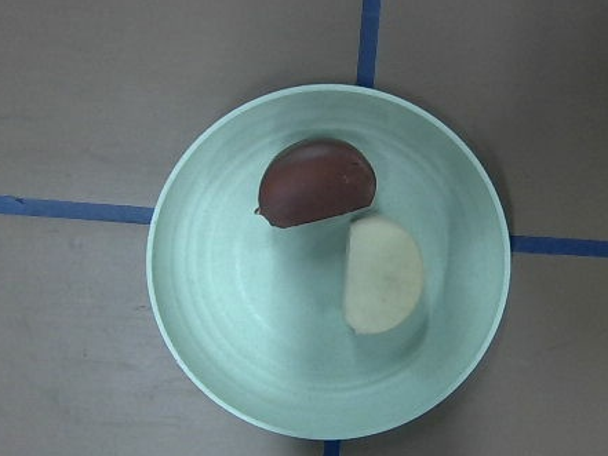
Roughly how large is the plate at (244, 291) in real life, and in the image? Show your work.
Real size: about 19.8 cm
Edge pixels: (146, 261), (509, 261)
Size in pixels = 509 - 146 = 363 px
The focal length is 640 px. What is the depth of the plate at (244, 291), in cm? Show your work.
Distance = focal length * real size / size in pixels = 640 * 19.8 / 363 = 34.9 cm
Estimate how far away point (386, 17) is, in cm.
35.1
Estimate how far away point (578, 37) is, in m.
0.356
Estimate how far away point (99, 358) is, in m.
0.382
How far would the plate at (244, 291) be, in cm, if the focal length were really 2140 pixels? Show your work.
Distance = focal length * real size / size in pixels = 2140 * 19.8 / 363 = 116.7 cm
